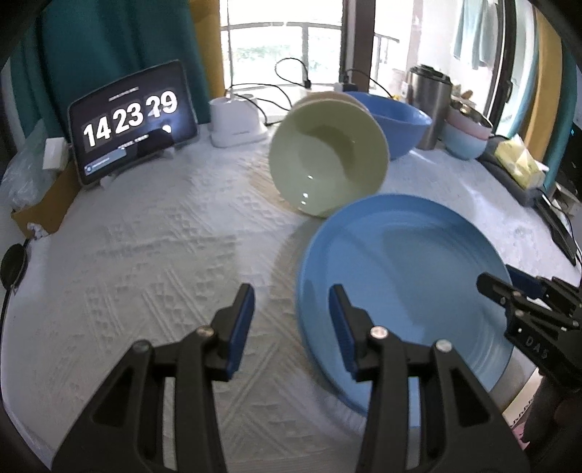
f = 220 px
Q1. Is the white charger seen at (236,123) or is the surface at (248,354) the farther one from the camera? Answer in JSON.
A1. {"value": "white charger seen at (236,123)"}

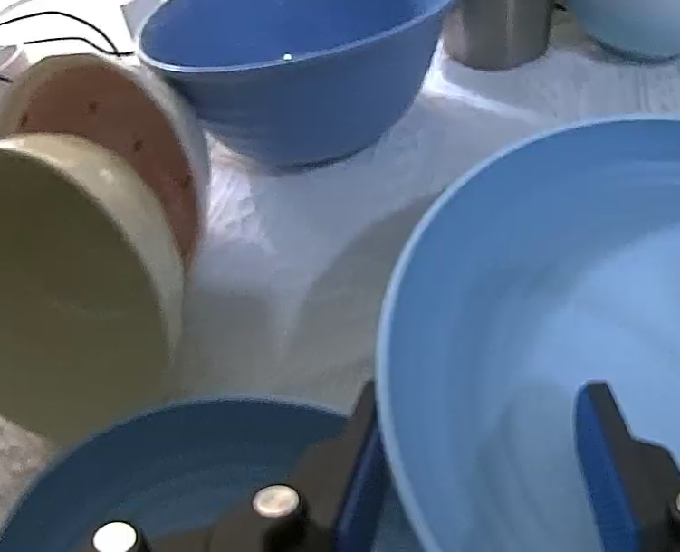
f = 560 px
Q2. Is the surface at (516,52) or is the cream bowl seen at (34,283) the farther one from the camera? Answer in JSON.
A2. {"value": "surface at (516,52)"}

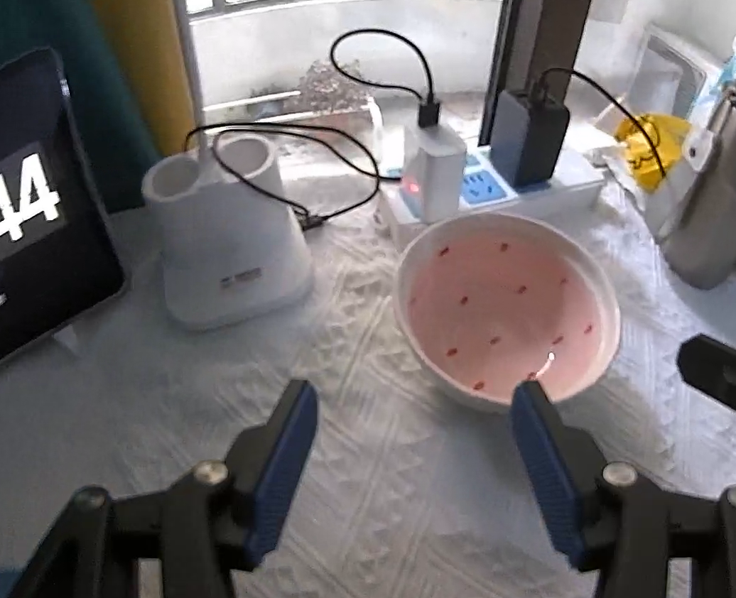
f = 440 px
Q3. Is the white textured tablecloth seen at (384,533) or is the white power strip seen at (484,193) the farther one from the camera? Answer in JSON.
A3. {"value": "white power strip"}

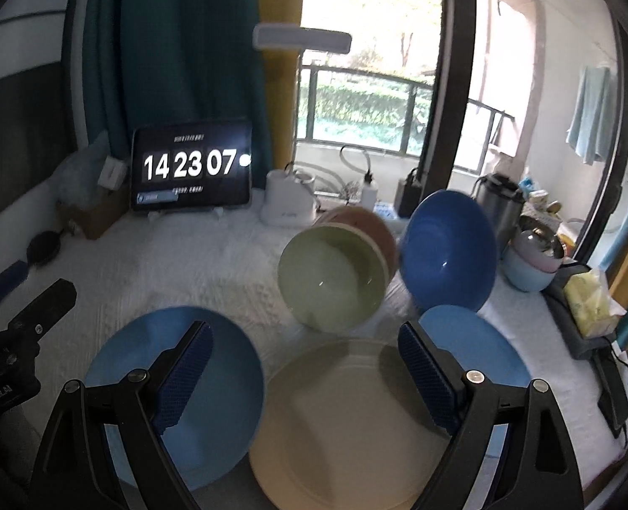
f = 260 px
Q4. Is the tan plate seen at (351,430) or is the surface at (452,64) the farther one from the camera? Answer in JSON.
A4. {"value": "surface at (452,64)"}

